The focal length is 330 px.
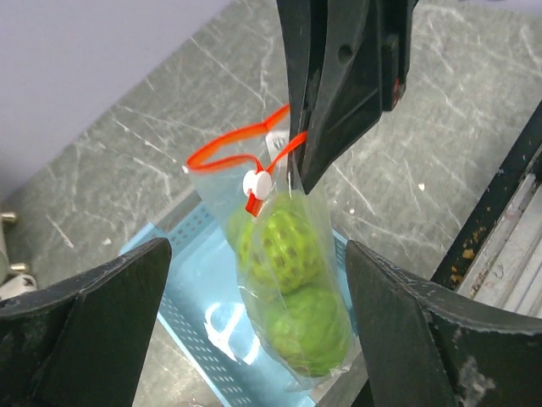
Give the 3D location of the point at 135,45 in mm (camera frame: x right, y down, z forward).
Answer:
(-287, -340, 697)

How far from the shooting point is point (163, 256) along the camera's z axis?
144 mm

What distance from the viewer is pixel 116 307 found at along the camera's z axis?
0.336ft

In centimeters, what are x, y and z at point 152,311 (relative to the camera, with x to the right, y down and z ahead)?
(-4.7, 4.2, 13.2)

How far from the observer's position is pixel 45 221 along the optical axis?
597 mm

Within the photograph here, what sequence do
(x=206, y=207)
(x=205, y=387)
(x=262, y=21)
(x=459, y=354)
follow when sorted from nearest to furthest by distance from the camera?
1. (x=459, y=354)
2. (x=205, y=387)
3. (x=206, y=207)
4. (x=262, y=21)

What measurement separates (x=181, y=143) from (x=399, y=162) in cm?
38.4

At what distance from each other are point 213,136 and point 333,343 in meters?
0.451

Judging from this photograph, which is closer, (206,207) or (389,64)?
(389,64)

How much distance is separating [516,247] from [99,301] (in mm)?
479

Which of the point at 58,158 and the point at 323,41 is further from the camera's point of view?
the point at 58,158

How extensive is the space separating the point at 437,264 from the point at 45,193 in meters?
0.688

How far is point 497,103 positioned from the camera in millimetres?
518

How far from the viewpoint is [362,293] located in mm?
129

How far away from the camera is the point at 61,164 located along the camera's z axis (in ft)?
2.174

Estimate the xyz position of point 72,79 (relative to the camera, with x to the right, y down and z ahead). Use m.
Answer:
(-0.383, -0.245, 0.635)

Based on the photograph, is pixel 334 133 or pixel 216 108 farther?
pixel 216 108

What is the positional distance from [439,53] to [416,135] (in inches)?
7.73

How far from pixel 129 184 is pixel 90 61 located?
0.267m

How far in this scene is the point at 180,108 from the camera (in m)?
0.670

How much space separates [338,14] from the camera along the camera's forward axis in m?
0.167

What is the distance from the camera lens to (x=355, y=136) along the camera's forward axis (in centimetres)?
21.9

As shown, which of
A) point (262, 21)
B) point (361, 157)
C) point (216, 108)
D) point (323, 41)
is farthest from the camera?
point (262, 21)
